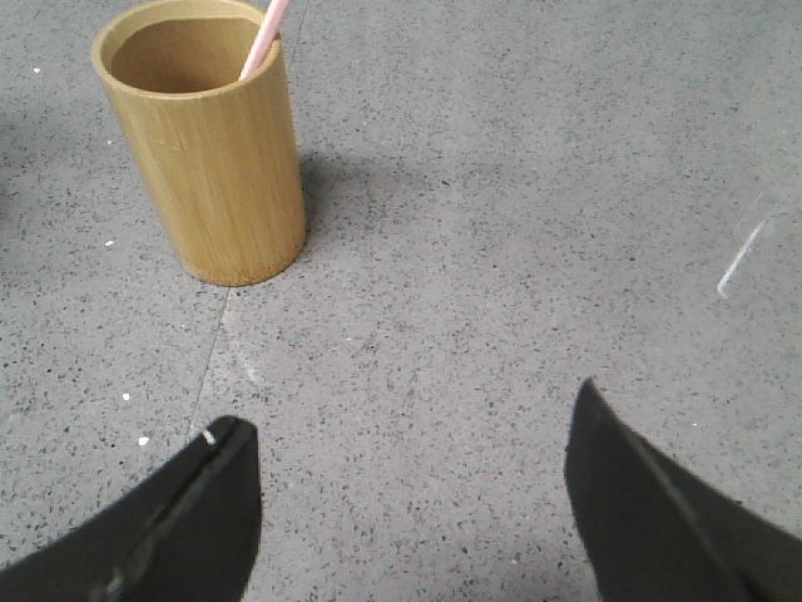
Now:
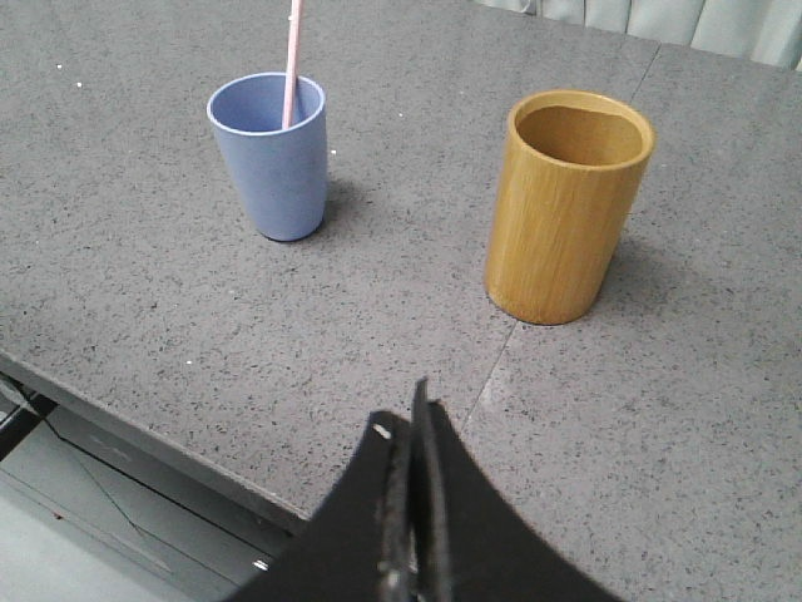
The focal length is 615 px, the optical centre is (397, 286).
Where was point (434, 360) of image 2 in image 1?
[135, 372]
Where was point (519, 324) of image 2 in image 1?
[232, 291]
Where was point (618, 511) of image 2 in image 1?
[375, 468]
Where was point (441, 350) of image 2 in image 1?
[142, 356]
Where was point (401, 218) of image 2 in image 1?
[61, 203]
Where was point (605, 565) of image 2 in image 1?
[372, 536]
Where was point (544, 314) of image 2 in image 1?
[248, 272]
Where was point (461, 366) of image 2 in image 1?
[171, 367]
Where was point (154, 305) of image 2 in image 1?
out of view
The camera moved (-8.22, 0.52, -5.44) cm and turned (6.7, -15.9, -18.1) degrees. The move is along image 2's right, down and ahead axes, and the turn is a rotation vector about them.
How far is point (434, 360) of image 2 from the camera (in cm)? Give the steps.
Same point in image 1: (135, 372)
Lens distortion: small
Without the rotation = (135, 372) rotated by (-6.7, 15.9, 18.1) degrees = (291, 381)
Shift in x = 291 − 434 = -143 px
Pixels from centre = 291 − 397 = -106 px
Depth = (focal length × move right − pixels from centre × move ahead) / shift = (615 × (-8.22) − (-106) × (-5.44)) / (-143) = (-5055.3 − 576.64) / (-143) = -5631.94 / (-143) = 39.4 cm
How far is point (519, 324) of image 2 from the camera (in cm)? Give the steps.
Same point in image 1: (232, 291)
Lens distortion: small
Without the rotation = (232, 291) rotated by (-6.7, 15.9, 18.1) degrees = (399, 337)
Shift in x = 399 − 519 = -120 px
Pixels from centre = 399 − 397 = 2 px
Depth = (focal length × move right − pixels from centre × move ahead) / shift = (615 × (-8.22) − 2 × (-5.44)) / (-120) = (-5055.3 − (-10.88)) / (-120) = -5044.42 / (-120) = 42.0 cm
